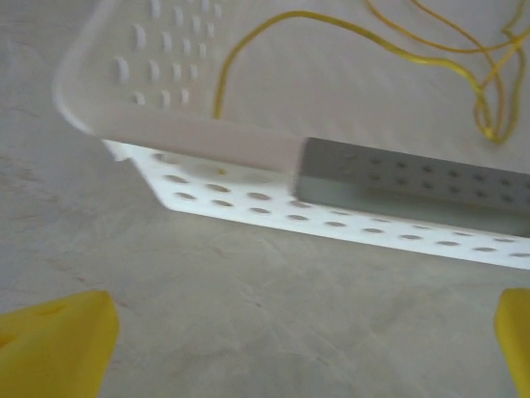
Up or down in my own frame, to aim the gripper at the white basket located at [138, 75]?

up

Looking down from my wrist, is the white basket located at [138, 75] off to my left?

yes

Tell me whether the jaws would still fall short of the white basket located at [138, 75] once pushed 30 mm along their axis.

yes

